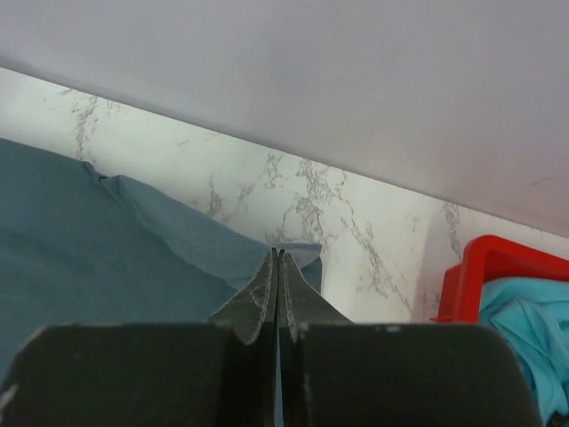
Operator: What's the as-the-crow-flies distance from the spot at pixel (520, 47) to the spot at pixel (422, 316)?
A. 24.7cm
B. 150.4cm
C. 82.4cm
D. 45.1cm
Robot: A. 24.7cm
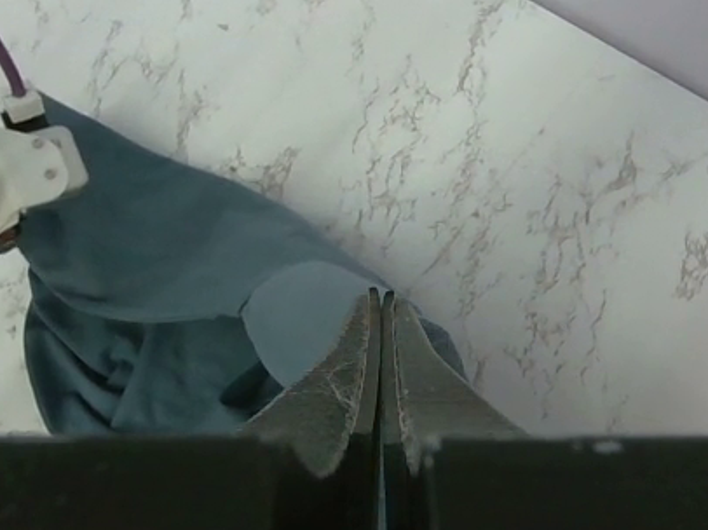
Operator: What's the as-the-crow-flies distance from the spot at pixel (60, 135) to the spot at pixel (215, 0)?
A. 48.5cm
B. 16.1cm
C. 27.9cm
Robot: C. 27.9cm
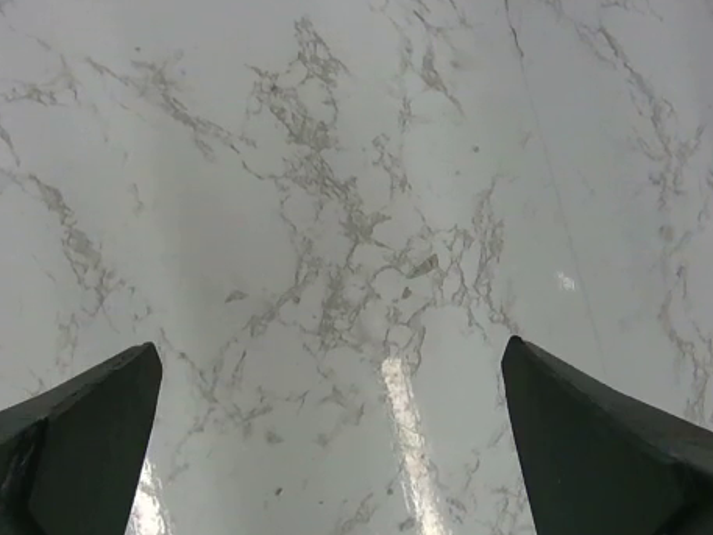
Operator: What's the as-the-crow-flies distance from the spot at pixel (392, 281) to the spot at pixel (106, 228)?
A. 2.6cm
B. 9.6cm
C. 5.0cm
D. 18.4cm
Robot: D. 18.4cm
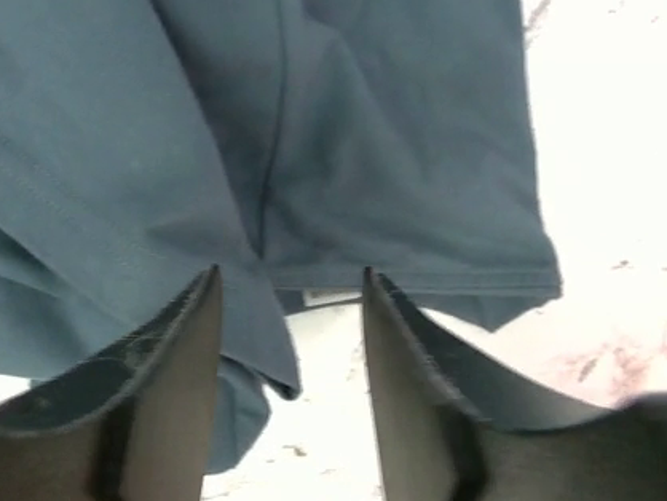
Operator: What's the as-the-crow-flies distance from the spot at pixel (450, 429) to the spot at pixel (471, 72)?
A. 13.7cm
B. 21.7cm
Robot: B. 21.7cm
